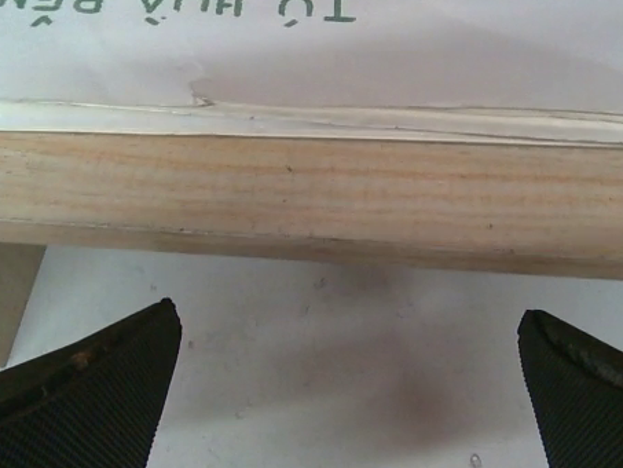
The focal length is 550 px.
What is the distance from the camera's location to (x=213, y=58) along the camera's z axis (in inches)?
5.08

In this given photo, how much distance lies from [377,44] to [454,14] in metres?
0.022

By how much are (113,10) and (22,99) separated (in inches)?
1.18

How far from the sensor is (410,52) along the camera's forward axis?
12.9 centimetres

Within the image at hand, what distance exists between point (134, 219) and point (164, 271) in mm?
133

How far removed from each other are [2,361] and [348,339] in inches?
5.63

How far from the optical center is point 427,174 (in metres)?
0.127

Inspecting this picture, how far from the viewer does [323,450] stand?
214 millimetres

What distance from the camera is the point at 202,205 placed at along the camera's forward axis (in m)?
0.127

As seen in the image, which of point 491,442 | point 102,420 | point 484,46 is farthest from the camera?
point 491,442

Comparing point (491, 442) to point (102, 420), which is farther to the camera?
point (491, 442)

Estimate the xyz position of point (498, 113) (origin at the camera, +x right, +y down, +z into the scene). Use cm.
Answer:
(4.3, -2.8, 12.3)

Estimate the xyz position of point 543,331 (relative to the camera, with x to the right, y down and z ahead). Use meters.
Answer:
(0.057, 0.024, 0.128)

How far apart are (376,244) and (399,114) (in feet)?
0.098

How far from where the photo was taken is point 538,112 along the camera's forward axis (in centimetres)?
12.3

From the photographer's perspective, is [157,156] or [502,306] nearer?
[157,156]

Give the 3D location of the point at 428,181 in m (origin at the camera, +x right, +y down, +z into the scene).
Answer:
(0.028, -0.012, 0.127)

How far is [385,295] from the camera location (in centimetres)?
24.9

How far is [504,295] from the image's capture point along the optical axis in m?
0.249

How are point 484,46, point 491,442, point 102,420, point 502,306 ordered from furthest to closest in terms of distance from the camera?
point 502,306, point 491,442, point 484,46, point 102,420

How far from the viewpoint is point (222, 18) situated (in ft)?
0.438

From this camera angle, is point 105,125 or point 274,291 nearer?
point 105,125

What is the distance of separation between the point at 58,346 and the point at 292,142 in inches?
6.37
